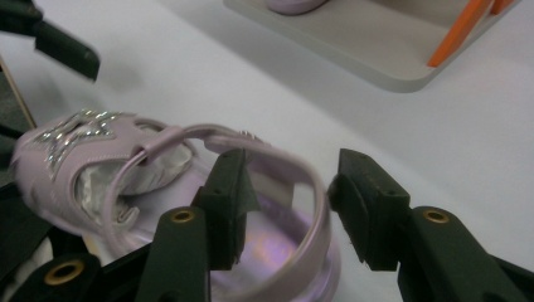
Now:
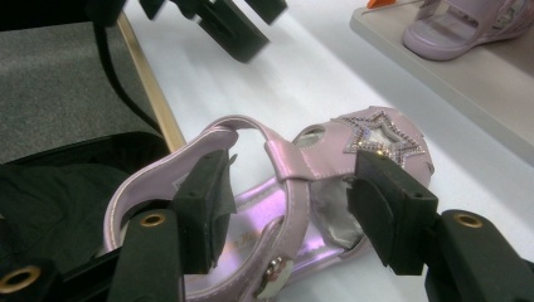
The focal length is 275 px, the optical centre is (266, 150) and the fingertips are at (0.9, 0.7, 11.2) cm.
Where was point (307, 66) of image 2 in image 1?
[177, 49]
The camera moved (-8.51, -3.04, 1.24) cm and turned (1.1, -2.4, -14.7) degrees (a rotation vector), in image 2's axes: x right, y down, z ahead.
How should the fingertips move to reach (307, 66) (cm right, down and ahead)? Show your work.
Same point in image 1: (177, 49)
Lens distortion: small
Without the rotation = (177, 49) rotated by (-1.1, 2.4, 14.7) degrees = (217, 38)
Disparity in x = 217 - 307 = -90 px
Pixels from centre = 217 - 266 = -49 px
Depth = (focal length · move right - pixels from centre · move ahead) / disparity = (275 · (-8.51) - (-49) · 1.24) / (-90) = (-2340.25 - (-60.76)) / (-90) = -2279.49 / (-90) = 25.3 cm
Right of the camera ≈ 3.8 cm
Down from the camera ≈ -7.9 cm
Offset = (right, down, depth) - fingertips = (3.8, -7.9, 25.3) - (0.9, 0.7, 11.2) = (2.9, -8.6, 14.1) cm
If I closed now, would that point be between the fingertips? no
